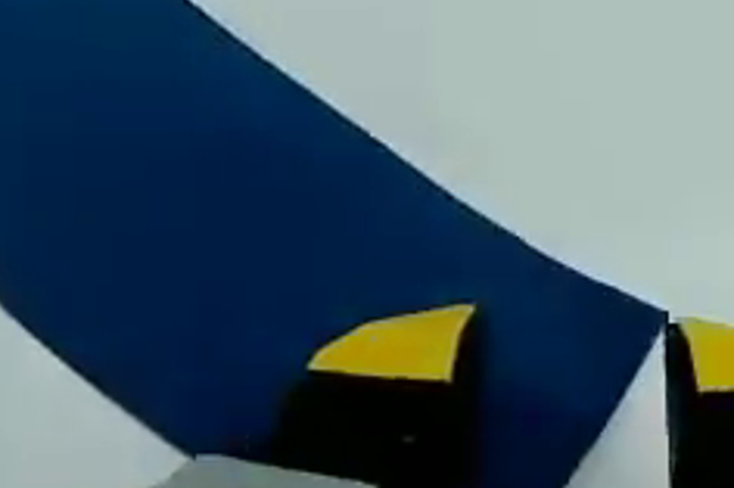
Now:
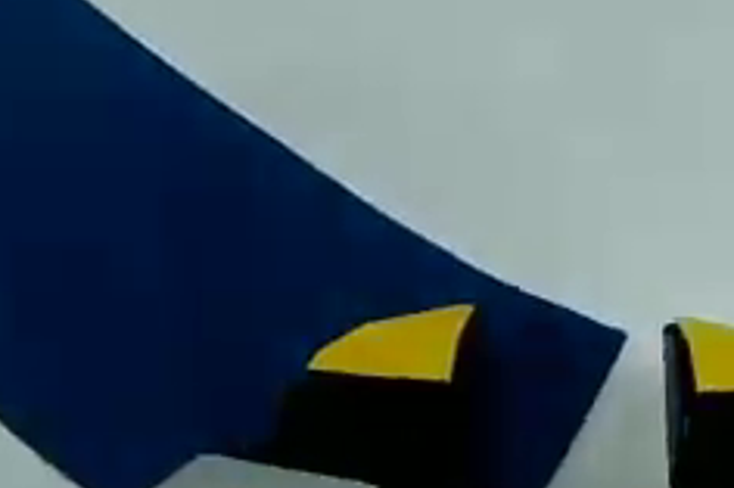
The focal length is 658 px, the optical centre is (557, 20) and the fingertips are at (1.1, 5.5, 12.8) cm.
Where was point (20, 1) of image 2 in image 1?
out of view
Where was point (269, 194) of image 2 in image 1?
[351, 176]
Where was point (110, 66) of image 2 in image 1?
[189, 46]
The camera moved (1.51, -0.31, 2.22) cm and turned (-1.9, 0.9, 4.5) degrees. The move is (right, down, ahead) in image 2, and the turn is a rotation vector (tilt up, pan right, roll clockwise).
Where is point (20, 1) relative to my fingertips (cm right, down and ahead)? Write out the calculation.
In image 1: out of view, so can't triangulate
Estimated depth ≈ 17.5 cm
Right of the camera ≈ -19.0 cm
Down from the camera ≈ -0.7 cm
Offset = (right, down, depth) − fingertips = (-19.0, -0.7, 17.5) − (1.1, 5.5, 12.8) = (-20.1, -6.2, 4.7) cm
Between the fingers? no
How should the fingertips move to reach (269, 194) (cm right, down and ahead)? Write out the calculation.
In image 1: (351, 176)
Lens distortion: too large to triangulate
Estimated depth ≈ 14.6 cm
Right of the camera ≈ -7.1 cm
Down from the camera ≈ 4.3 cm
Offset = (right, down, depth) − fingertips = (-7.1, 4.3, 14.6) − (1.1, 5.5, 12.8) = (-8.2, -1.2, 1.8) cm
Between the fingers? no
